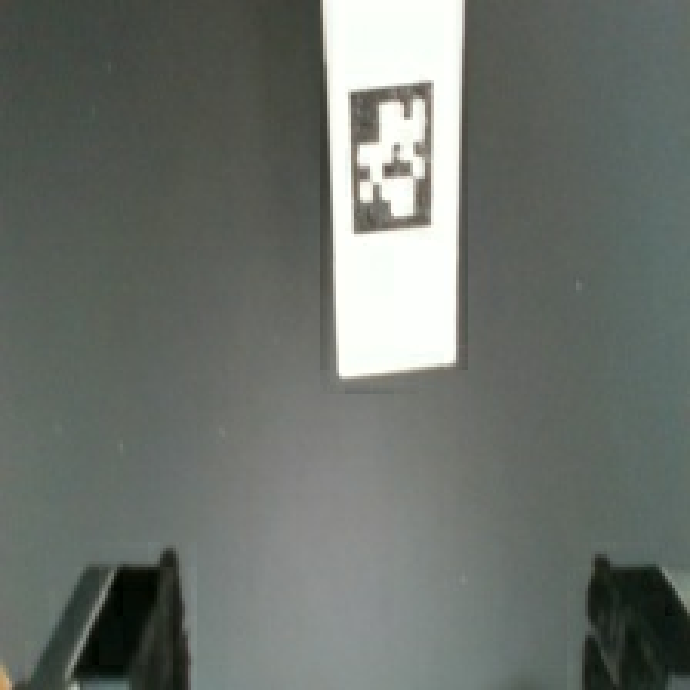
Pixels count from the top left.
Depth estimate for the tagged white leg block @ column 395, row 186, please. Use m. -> About 0.117 meters
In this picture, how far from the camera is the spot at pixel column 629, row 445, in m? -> About 0.167 meters
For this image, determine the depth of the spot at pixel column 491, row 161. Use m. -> About 0.145 meters
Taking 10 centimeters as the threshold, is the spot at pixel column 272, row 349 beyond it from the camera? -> Yes
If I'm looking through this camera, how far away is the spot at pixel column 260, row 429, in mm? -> About 165 millimeters
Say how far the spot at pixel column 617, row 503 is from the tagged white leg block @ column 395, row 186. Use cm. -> About 11.4 centimeters
